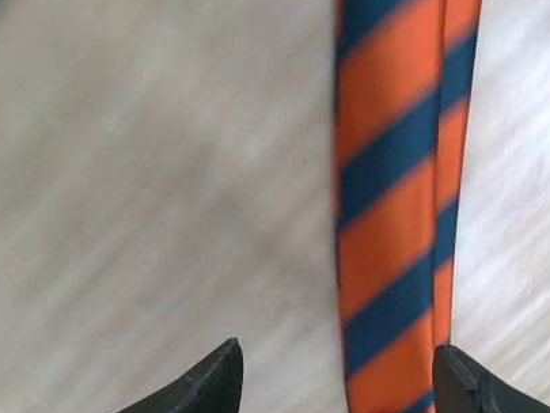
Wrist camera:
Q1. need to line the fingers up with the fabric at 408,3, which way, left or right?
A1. right

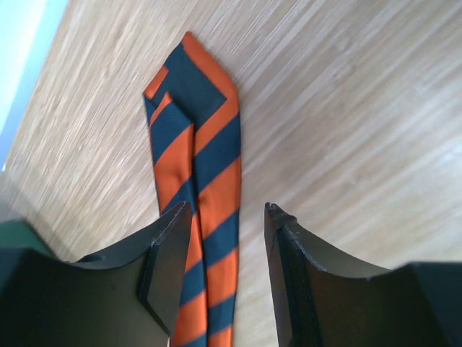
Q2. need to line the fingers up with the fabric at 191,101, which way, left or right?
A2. left

